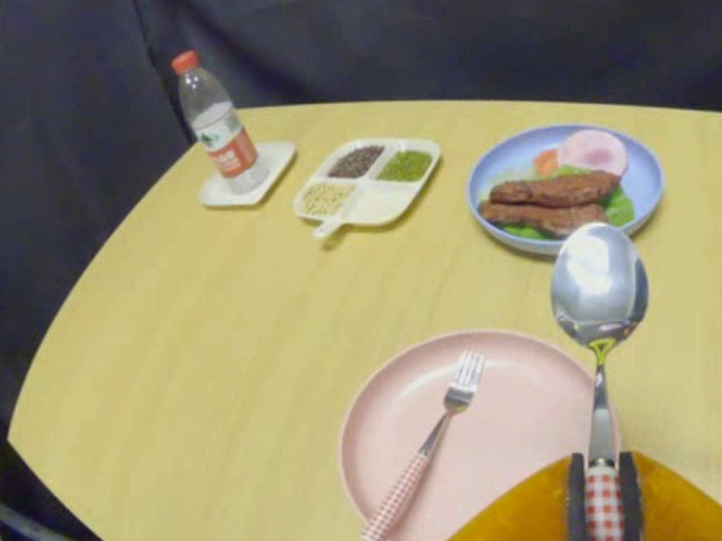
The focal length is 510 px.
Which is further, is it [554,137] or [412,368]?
[554,137]

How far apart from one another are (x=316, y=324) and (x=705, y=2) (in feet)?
2.202

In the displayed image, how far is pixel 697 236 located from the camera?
1.304ft

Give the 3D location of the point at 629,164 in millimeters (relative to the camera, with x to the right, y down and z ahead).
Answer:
(281, -133, 475)

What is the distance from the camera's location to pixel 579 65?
0.648 m

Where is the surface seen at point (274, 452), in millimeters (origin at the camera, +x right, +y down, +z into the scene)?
(-91, 169, 406)

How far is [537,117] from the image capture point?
2.040 feet

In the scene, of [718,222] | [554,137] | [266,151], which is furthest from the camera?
[266,151]

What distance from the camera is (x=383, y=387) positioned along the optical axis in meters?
0.395

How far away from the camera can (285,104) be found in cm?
98.1

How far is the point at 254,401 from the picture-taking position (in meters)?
0.454

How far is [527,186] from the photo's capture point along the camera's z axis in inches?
18.36

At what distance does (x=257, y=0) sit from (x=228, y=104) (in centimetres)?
37.1

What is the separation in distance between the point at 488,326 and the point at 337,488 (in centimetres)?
20.4

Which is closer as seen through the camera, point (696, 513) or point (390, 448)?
point (696, 513)

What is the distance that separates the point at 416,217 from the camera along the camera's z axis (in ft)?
1.826

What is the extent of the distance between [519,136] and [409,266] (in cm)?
21.6
